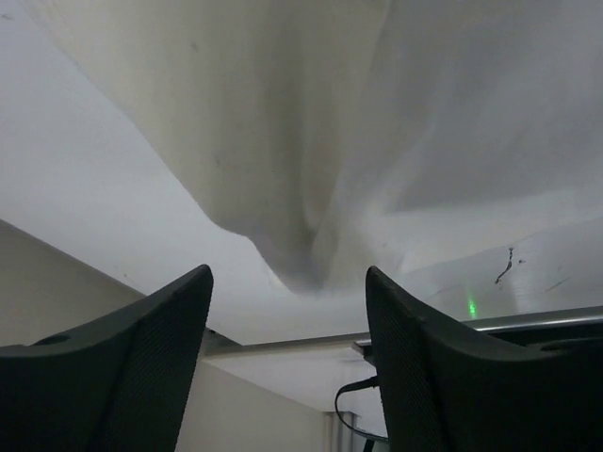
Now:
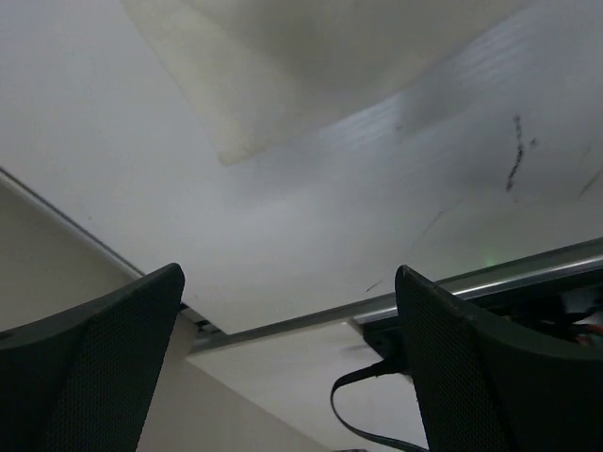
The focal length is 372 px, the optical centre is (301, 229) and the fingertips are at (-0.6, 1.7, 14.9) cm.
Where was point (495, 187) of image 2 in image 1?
[486, 281]
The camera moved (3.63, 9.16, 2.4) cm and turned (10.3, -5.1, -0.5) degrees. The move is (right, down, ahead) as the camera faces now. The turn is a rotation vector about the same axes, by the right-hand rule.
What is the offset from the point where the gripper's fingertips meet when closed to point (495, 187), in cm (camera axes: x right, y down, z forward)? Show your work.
In image 1: (486, 281)
Lens distortion: small
Corrected for the turn = (486, 281) rotated by (-10.3, 5.1, 0.5) degrees = (538, 358)
Parallax in y = 358 - 187 = 171 px
Pixels from centre = 358 - 229 = 129 px
Depth = (focal length × move down - pixels from centre × move ahead) / parallax = (372 × 9.16 - 129 × 2.4) / 171 = (3407.52 - 309.6) / 171 = 3097.92 / 171 = 18.1 cm
Right of the camera = (x - centre x) × depth / focal length = (495 - 301) × 18.1 / 372 = 9.4 cm
Down from the camera = (y - centre y) × depth / focal length = (187 - 229) × 18.1 / 372 = -2.0 cm
Offset = (right, down, depth) - fingertips = (9.4, -2.0, 18.1) - (-0.6, 1.7, 14.9) = (10.0, -3.7, 3.2) cm
Between the fingers? no
